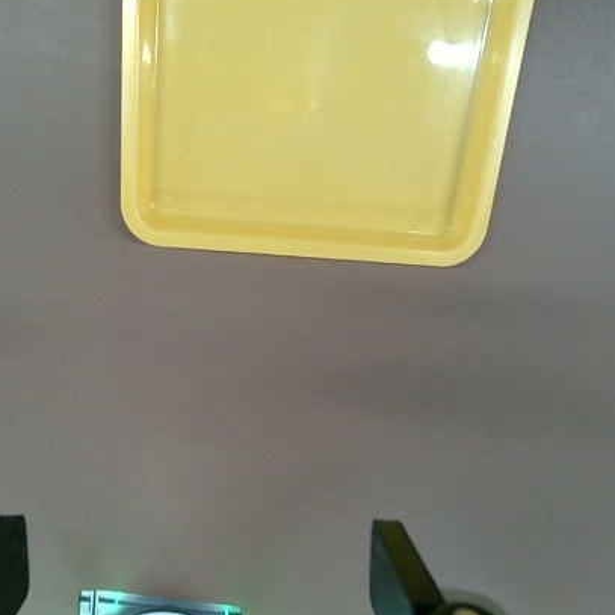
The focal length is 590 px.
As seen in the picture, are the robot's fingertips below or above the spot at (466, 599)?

Above

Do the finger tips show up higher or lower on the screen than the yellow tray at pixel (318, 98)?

Lower

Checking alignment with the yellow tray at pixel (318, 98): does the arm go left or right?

Right

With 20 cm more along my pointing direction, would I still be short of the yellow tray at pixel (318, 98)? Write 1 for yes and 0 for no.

1

